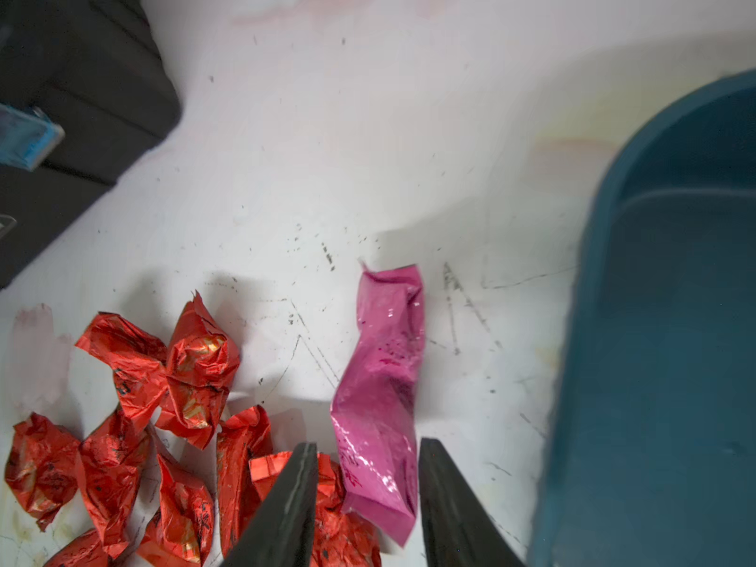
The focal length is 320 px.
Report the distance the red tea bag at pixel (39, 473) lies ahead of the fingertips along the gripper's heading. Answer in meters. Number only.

0.104

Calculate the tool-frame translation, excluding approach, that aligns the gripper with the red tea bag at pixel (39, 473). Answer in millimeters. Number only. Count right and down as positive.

[-272, 166]

